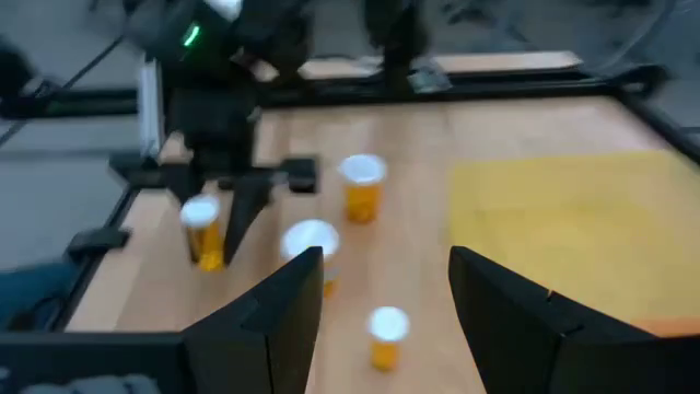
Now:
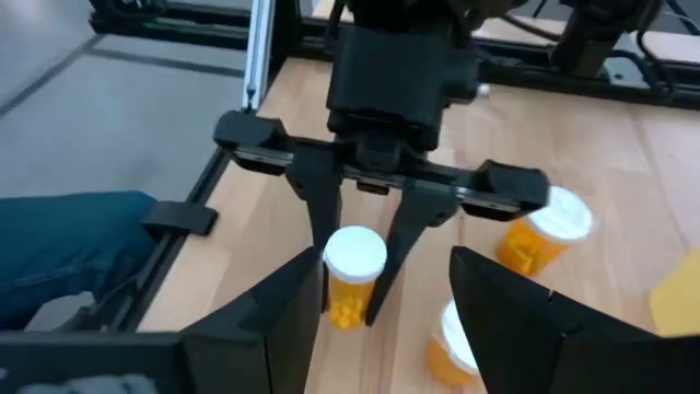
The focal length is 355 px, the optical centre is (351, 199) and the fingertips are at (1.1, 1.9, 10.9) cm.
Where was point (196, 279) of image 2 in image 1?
[115, 280]
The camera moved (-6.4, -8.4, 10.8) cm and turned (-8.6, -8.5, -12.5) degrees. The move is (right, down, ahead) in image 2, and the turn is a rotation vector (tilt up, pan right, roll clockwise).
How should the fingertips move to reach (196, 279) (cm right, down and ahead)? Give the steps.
In image 1: (115, 280)
Lens distortion: small
Corrected for the turn = (115, 280) rotated by (8.6, 8.5, 12.5) degrees = (181, 179)
Shift in y = 179 - 279 = -100 px
Pixels from centre = 179 - 199 = -20 px
Depth = (focal length * move down - pixels from centre * move ahead) / shift = (355 * (-8.4) - (-20) * 10.8) / (-100) = (-2982 - (-216)) / (-100) = -2766 / (-100) = 27.7 cm
Right of the camera: about -12.2 cm
Down from the camera: about 6.3 cm
From the fingertips = (right, down, depth) - fingertips = (-12.2, 6.3, 27.7) - (1.1, 1.9, 10.9) = (-13.3, 4.4, 16.8) cm
Would the fingertips close on that exact spot? no
